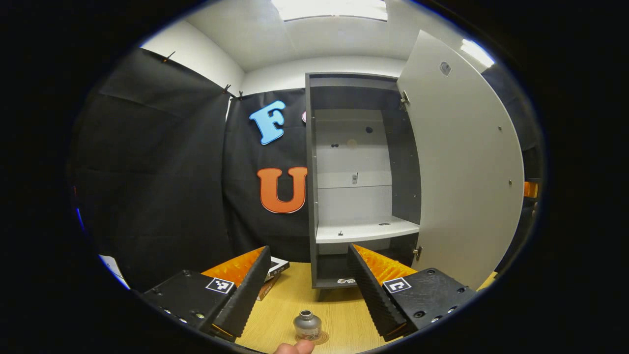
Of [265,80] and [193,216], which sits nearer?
[193,216]

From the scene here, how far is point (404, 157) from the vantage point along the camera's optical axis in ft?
1.699

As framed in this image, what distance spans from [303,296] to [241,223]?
0.603 metres

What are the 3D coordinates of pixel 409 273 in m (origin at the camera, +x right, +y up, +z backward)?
(0.068, -0.076, -0.076)

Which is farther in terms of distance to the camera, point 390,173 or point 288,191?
point 288,191

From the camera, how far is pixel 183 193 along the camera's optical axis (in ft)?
1.994

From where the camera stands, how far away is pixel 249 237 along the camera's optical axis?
2.780 ft

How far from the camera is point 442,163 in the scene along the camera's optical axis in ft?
1.011

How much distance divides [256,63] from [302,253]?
7.307 feet

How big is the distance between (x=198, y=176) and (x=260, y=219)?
0.453m

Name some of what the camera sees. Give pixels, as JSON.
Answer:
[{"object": "bench", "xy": [339, 309]}, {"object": "coaster", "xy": [321, 339]}, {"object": "cabinet door", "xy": [462, 162]}]

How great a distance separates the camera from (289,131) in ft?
3.089

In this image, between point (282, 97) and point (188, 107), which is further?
point (282, 97)

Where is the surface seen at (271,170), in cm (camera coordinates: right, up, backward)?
(-23.6, 5.1, -87.6)

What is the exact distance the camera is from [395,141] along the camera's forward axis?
22.68 inches

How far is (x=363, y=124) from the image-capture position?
26.83 inches

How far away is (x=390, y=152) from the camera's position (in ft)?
2.112

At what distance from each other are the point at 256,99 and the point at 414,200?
1.225 m
